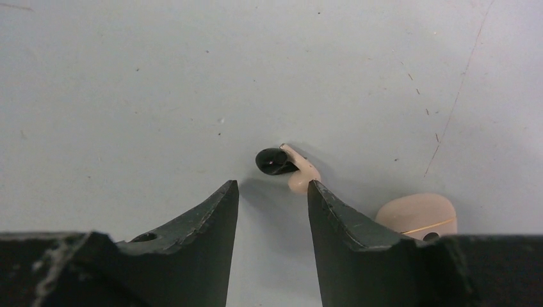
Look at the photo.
The range from the camera to the spot at x=394, y=146 is 7.0 inches.
Comparing the spot at x=445, y=226 with the spot at x=353, y=290, the nearer to the camera is the spot at x=353, y=290.
Relative to the camera, the spot at x=235, y=88 sits at a depth of 5.9 inches.
